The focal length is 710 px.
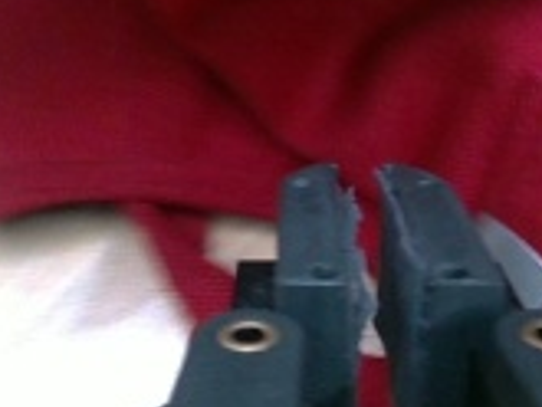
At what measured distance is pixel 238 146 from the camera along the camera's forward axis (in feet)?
0.451

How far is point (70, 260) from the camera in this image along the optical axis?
0.448 ft

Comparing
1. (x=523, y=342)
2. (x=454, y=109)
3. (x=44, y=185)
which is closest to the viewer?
(x=523, y=342)

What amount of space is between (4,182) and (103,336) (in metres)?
0.033

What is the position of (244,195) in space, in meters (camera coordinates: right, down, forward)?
(-0.005, -0.002, 0.132)

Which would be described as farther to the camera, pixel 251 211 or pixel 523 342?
pixel 251 211

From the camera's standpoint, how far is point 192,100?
0.138 metres

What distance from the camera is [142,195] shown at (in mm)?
130

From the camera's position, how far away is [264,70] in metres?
0.125

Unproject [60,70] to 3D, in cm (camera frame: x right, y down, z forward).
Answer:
(-3.9, -2.5, 13.2)

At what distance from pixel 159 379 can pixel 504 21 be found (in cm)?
8.6

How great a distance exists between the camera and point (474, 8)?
0.121 metres

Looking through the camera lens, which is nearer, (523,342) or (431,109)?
(523,342)

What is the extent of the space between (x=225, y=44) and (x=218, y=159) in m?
0.022

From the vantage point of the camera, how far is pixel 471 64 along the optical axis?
115mm

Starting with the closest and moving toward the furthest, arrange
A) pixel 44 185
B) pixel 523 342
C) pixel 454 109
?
pixel 523 342 → pixel 454 109 → pixel 44 185

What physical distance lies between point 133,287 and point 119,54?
0.044m

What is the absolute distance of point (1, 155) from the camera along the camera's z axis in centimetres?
12.9

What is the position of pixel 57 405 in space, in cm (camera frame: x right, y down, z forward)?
(-3.7, 3.5, 12.4)

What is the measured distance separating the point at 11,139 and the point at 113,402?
51 millimetres

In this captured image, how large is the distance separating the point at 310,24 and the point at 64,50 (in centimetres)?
4.6

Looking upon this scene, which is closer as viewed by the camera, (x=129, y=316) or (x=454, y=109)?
(x=454, y=109)

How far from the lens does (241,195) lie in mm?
132
